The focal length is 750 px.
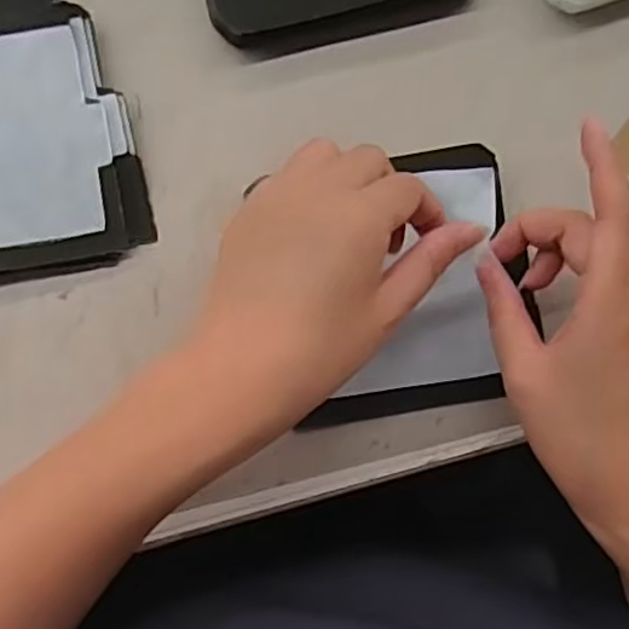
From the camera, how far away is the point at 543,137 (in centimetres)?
37.2

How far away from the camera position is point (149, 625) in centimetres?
36.5

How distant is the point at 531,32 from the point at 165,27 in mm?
195

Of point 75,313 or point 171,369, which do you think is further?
point 75,313

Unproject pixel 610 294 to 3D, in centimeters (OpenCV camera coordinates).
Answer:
(11.9, -0.8, 29.3)

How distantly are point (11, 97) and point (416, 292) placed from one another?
227 mm

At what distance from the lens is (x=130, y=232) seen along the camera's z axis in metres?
0.383

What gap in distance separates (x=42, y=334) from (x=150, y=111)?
125 mm

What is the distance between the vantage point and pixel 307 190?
29.5cm

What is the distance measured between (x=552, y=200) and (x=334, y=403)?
0.487 feet

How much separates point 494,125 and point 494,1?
7.2 cm

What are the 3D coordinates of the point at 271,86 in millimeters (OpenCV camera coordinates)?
(-22, -120, 391)

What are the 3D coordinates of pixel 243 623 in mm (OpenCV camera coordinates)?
(-31, 138, 350)

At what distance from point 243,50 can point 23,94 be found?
0.111 metres

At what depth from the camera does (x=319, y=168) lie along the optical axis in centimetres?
31.1

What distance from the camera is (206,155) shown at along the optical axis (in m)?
0.391

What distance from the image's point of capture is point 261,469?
0.370 meters

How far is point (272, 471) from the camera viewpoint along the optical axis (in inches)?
14.64

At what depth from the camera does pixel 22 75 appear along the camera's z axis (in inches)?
15.12

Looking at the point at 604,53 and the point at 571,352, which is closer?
the point at 571,352
